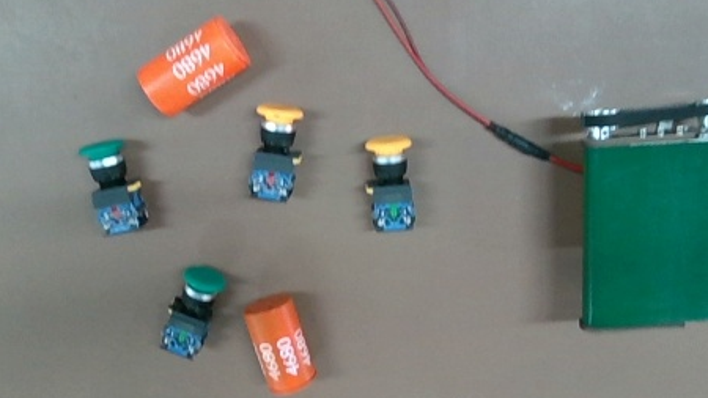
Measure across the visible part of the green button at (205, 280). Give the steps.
Real size: about 3.6 cm
Opposite edges: (184, 280), (225, 280)
Apparent size = 225 - 184 = 41 px
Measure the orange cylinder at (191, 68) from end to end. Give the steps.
Real size: about 8.5 cm
Opposite edges: (149, 95), (239, 38)
Apparent size = sqrt((239 - 149)^2 + (95 - 38)^2) = 107 px
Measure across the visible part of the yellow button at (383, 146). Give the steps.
Real size: about 3.8 cm
Opposite edges: (365, 146), (411, 146)
Apparent size = 411 - 365 = 46 px
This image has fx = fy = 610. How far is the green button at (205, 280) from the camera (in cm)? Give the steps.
Depth = focal length * real size / apparent size = 610 * 3.6 / 41 = 53.6 cm
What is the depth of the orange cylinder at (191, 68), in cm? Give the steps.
Depth = focal length * real size / apparent size = 610 * 8.5 / 107 = 48.5 cm
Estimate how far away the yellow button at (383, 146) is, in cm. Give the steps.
Depth = focal length * real size / apparent size = 610 * 3.8 / 46 = 50.4 cm
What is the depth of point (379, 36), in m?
0.52
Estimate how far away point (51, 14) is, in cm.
51.0
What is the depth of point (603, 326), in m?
0.50
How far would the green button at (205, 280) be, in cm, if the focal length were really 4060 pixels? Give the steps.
Depth = focal length * real size / apparent size = 4060 * 3.6 / 41 = 356.5 cm
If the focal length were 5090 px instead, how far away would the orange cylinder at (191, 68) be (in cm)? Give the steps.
Depth = focal length * real size / apparent size = 5090 * 8.5 / 107 = 404.3 cm
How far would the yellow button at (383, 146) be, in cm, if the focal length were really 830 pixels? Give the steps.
Depth = focal length * real size / apparent size = 830 * 3.8 / 46 = 68.6 cm
